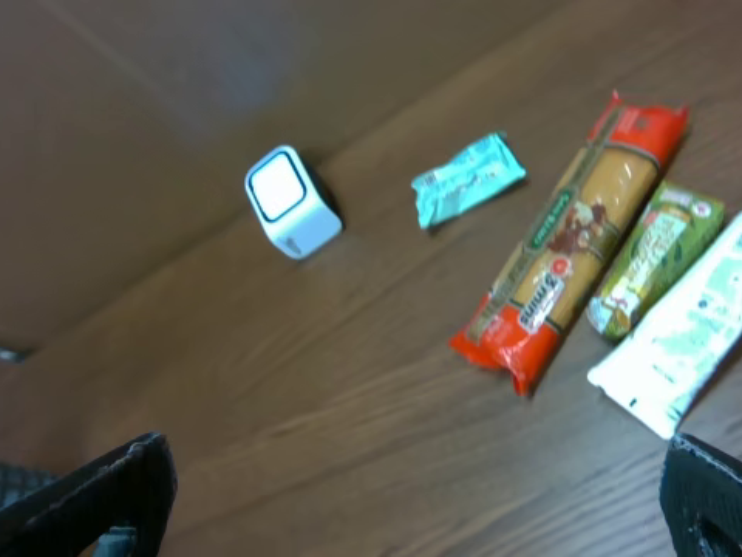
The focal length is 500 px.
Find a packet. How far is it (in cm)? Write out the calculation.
Location: (510, 338)
Opposite edges: (490, 367), (662, 106)
Size in the image = √((662 - 490)² + (367 - 106)²) = 313 px
Physical size ≈ 29.7 cm
Depth = focal length · physical size / size in the image = 500 · 29.7 / 313 = 47.4 cm
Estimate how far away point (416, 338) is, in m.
0.545
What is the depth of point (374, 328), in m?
0.578
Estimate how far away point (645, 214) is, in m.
0.434
